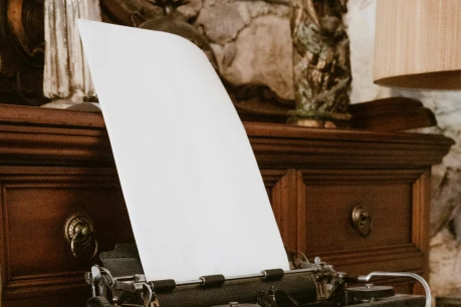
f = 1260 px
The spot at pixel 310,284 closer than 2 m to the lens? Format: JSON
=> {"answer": true}
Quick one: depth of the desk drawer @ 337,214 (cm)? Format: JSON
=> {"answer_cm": 154.3}
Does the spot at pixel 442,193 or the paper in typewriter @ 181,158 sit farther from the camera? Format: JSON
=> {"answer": "spot at pixel 442,193"}
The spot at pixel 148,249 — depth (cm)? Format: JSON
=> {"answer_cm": 120.9}
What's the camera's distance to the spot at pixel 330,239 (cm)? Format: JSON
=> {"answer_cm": 153.7}
